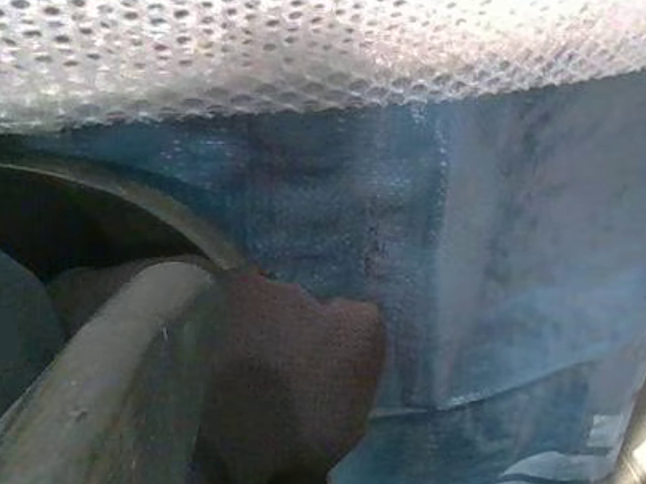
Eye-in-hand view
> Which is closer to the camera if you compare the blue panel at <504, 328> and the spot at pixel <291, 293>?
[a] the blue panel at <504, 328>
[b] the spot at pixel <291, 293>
[b]
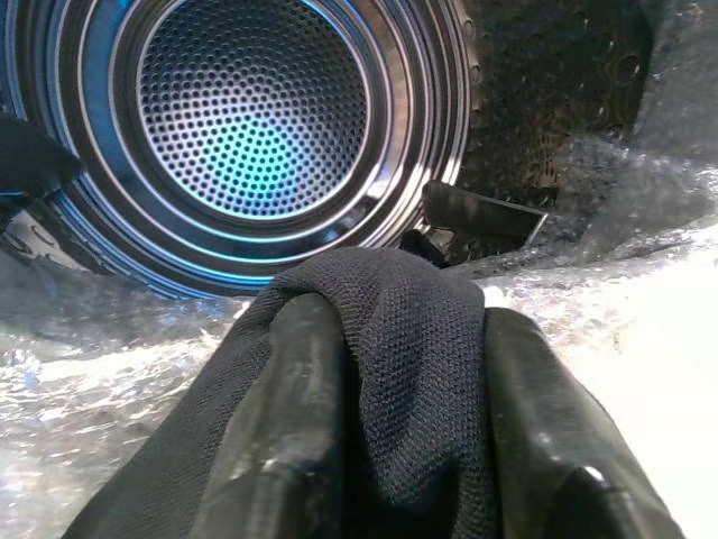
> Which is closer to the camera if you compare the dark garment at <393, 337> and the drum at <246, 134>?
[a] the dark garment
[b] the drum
[a]
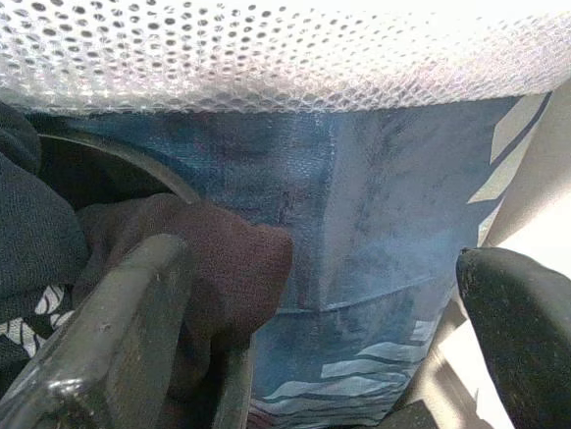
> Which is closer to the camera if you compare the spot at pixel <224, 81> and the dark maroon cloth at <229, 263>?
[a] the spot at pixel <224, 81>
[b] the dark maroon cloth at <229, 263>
[b]
